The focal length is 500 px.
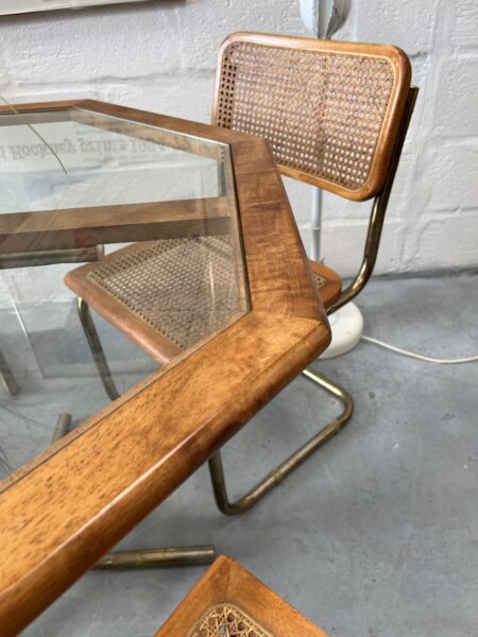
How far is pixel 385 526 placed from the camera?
39.8 inches

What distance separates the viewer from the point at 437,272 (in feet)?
5.73

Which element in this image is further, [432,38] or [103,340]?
[432,38]

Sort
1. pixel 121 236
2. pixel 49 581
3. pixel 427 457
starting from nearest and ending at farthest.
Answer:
pixel 49 581, pixel 121 236, pixel 427 457

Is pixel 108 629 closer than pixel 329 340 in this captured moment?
No

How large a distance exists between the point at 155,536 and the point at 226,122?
87 centimetres

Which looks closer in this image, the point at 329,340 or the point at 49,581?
the point at 49,581

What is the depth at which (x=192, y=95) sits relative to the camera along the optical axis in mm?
1348

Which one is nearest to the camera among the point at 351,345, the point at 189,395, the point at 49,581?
the point at 49,581

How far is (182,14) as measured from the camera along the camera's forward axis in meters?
1.23

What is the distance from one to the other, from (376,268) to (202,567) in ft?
3.78

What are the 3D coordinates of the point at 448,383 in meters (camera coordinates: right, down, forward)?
(0.55, 0.17, 1.32)

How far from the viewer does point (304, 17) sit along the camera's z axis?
105 centimetres

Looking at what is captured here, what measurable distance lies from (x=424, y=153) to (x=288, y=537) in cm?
113

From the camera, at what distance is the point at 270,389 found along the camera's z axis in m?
0.34

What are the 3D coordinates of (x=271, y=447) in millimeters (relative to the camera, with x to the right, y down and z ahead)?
(77, 306, 1179)

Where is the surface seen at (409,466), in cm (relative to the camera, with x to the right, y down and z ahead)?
(38, 33, 112)

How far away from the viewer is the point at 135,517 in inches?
11.1

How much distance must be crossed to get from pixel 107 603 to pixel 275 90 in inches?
40.1

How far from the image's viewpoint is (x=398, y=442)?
1174 millimetres

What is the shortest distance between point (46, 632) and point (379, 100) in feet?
3.55

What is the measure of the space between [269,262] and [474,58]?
3.99 ft

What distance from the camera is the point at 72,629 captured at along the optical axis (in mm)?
885
